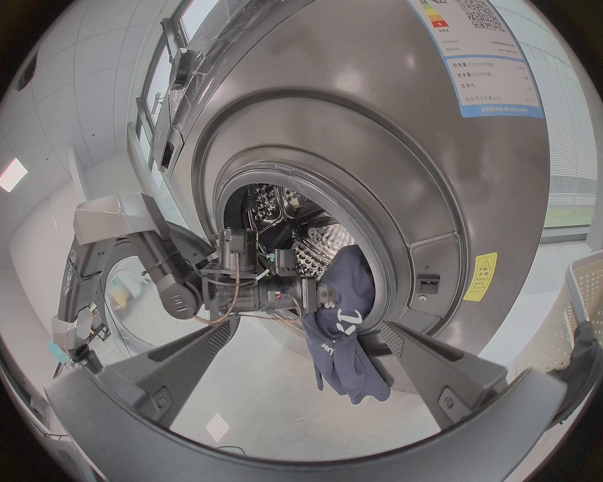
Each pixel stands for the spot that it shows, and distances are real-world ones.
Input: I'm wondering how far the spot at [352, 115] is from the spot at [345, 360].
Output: The distance is about 12.5in.
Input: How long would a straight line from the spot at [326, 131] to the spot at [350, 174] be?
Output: 1.5in or so.
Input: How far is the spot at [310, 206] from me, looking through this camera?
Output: That's 21.0in.
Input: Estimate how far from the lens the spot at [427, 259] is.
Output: The camera is 4.7in from the spot at [427, 259].
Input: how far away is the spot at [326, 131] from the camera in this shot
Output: The camera is 4.3in from the spot at [326, 131].
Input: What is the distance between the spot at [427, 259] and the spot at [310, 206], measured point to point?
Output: Around 17.3in.
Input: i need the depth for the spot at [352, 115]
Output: That's 3.6in.
